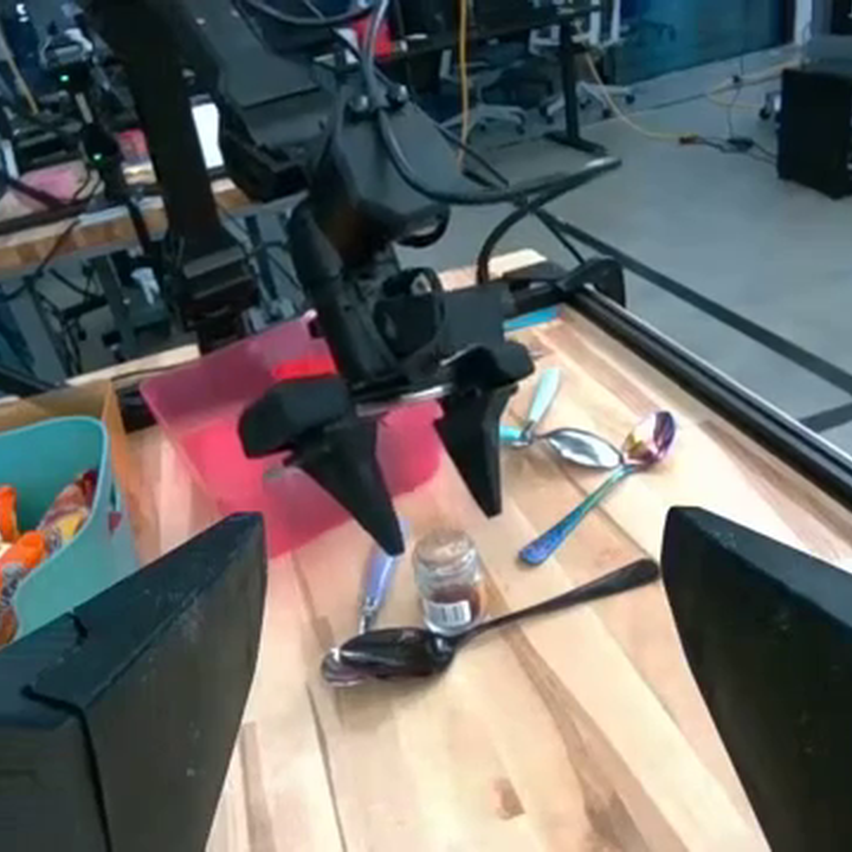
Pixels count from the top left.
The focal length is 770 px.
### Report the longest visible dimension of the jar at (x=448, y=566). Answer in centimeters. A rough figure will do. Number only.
6

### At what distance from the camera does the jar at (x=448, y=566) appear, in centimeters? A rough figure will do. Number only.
47

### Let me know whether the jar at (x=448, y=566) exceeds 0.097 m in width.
no

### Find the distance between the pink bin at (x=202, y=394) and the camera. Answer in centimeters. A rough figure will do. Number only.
74

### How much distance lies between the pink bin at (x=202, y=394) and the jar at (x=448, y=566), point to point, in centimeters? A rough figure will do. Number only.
37

